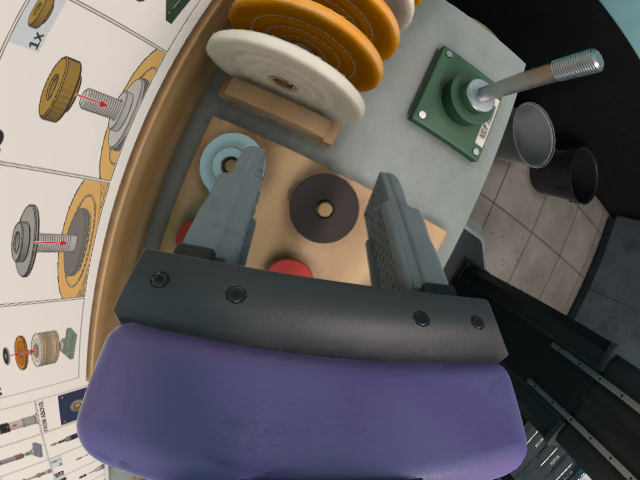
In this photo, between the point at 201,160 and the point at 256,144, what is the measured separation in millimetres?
41

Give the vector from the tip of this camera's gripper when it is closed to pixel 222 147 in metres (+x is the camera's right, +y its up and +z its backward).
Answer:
(-0.066, 0.034, -0.042)

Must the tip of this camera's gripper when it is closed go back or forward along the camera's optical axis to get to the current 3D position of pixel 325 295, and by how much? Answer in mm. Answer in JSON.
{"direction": "back", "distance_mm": 84}

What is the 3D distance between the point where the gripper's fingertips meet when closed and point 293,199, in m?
0.057

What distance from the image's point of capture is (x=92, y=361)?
175 mm

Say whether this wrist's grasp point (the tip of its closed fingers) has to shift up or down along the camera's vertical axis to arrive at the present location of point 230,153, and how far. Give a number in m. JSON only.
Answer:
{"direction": "up", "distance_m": 0.028}

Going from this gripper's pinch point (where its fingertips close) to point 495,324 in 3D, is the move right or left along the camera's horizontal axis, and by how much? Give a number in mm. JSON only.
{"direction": "right", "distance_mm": 49}

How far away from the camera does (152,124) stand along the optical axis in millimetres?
149

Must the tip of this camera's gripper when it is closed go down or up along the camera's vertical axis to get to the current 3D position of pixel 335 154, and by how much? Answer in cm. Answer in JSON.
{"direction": "up", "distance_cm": 3.6}

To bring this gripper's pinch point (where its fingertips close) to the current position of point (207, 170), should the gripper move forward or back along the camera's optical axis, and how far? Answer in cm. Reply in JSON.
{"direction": "forward", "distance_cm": 4.4}

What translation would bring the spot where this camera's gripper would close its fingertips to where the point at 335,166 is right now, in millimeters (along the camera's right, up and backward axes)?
(13, 27, -73)

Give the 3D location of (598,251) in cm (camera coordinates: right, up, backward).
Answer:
(169.7, -7.0, -125.5)

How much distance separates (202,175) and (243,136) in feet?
0.130

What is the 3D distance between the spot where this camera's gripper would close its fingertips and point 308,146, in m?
0.080

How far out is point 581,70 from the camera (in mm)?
90

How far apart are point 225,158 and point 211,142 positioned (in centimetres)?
1.7

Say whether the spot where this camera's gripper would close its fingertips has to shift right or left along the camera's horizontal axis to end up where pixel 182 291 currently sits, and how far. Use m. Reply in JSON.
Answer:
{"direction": "left", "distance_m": 0.028}

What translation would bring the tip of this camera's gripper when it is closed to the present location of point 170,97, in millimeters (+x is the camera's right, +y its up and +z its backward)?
(-90, 58, -2)

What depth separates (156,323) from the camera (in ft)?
0.170

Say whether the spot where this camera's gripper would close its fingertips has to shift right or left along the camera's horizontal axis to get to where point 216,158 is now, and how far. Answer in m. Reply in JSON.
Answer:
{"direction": "left", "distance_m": 0.069}
